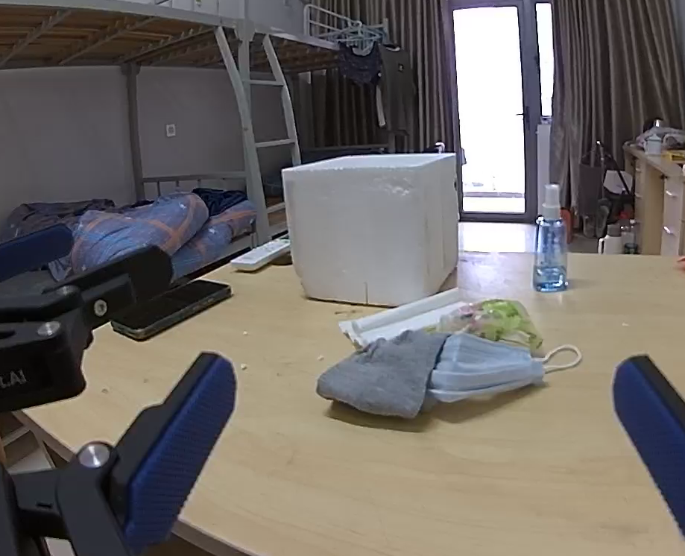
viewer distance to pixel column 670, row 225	155 cm
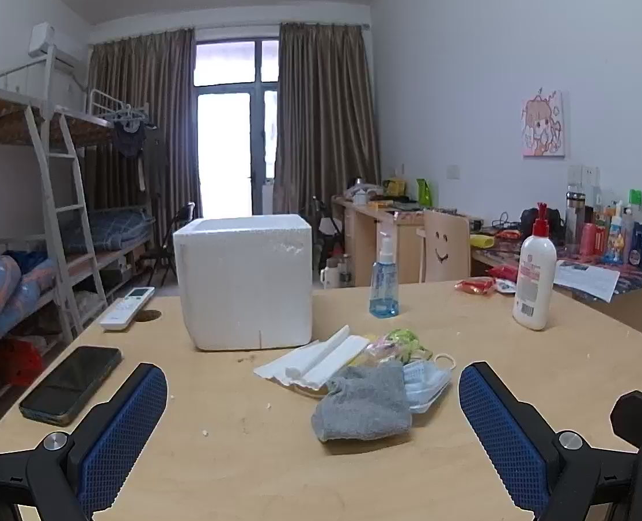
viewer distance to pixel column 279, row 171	372 cm
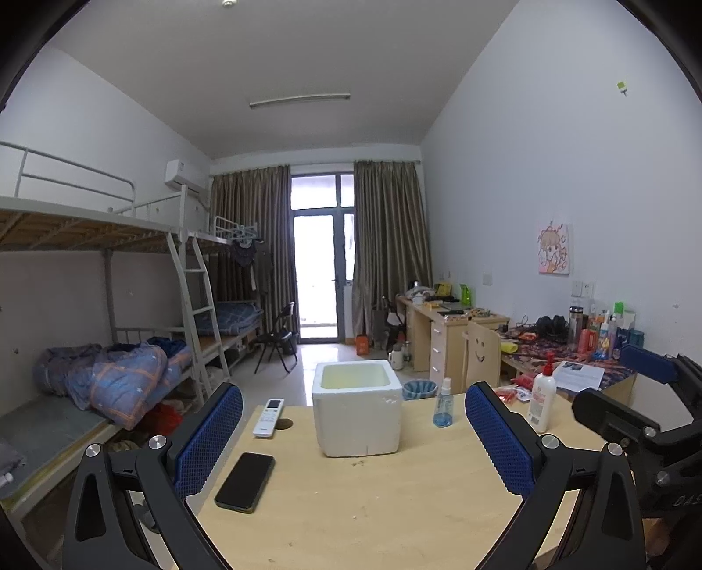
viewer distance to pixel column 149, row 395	107 cm
